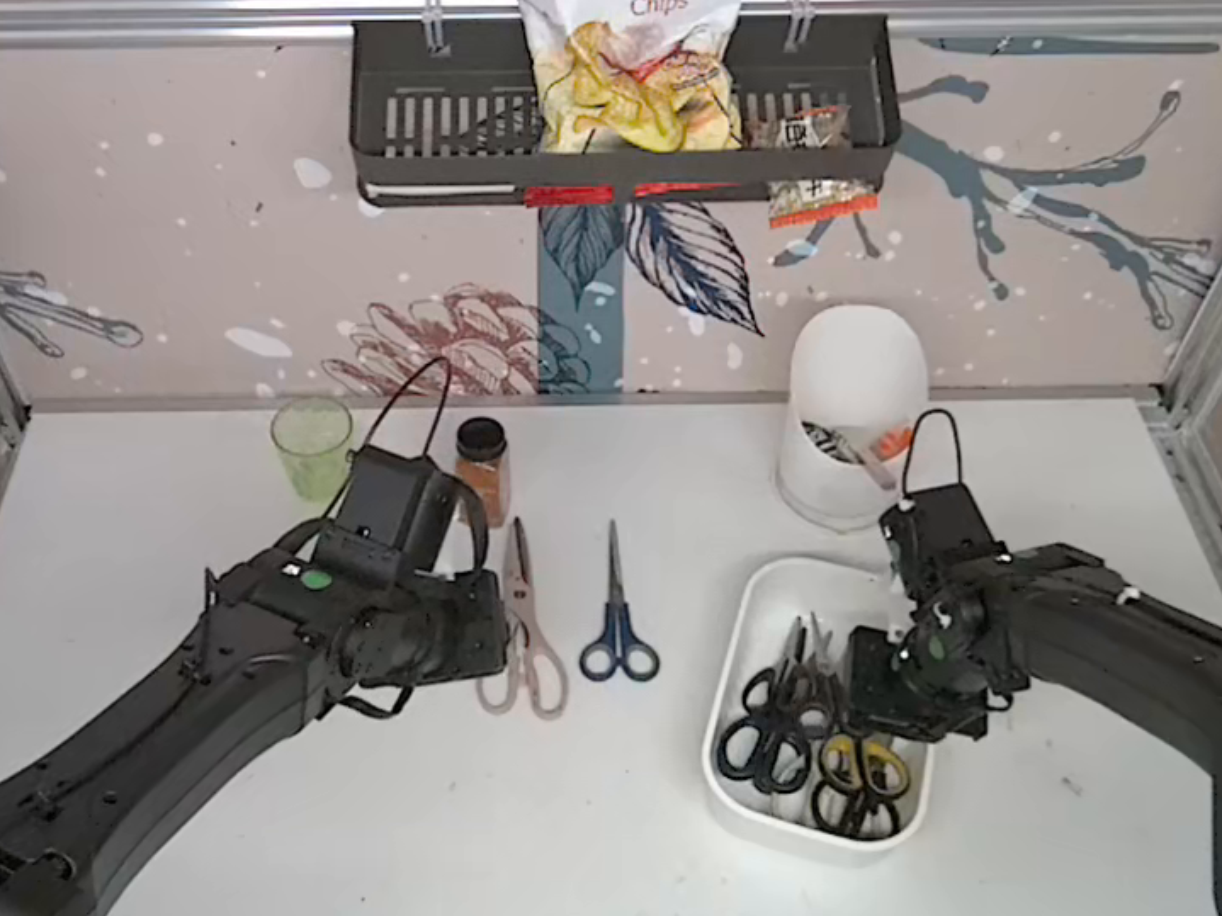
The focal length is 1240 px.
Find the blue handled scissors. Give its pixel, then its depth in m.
(619, 650), 1.037 m
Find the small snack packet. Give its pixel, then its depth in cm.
(787, 201), 91.0 cm
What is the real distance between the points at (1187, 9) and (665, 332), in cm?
51.1
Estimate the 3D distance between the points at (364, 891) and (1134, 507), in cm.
78.2
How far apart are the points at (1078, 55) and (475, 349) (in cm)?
59.6
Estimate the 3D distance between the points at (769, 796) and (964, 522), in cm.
26.8
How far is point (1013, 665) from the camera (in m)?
0.708
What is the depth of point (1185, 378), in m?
1.236
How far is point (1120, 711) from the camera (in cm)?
63.2
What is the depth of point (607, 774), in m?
0.979
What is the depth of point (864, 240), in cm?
117.4
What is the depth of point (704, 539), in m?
1.121
